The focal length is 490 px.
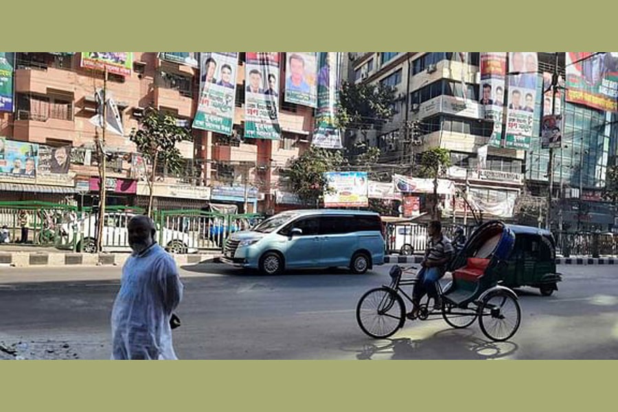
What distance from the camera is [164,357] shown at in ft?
11.4

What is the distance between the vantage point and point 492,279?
6953 mm

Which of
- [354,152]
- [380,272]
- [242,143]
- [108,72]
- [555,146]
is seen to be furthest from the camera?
[354,152]

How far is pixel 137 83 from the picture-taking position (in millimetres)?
30922

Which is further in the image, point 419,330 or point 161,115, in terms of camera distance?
point 161,115

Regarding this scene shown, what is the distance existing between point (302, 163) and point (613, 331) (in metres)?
26.6

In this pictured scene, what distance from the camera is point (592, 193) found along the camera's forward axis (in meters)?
43.2

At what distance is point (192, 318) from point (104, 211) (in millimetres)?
9818

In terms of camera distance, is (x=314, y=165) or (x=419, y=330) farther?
(x=314, y=165)

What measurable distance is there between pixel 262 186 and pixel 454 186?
43.2ft

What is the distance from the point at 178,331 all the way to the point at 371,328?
2.51 metres

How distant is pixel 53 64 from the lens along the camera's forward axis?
93.0 ft

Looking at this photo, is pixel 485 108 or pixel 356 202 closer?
pixel 356 202

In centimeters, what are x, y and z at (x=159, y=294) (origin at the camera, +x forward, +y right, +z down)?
(340, -104, 62)

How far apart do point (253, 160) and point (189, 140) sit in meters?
4.85

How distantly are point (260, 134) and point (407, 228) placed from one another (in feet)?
56.0

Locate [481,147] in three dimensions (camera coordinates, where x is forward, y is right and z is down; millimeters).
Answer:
(40000, 14036, -4735)

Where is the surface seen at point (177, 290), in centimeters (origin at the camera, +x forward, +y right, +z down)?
(343, -92, 59)

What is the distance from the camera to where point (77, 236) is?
15219 millimetres

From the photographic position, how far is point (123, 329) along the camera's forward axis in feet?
11.2

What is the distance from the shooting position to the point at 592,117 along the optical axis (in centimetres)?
4469

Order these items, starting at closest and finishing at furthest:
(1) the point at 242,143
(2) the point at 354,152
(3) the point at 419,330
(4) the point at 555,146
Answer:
(3) the point at 419,330 → (4) the point at 555,146 → (1) the point at 242,143 → (2) the point at 354,152

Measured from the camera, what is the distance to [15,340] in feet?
18.7
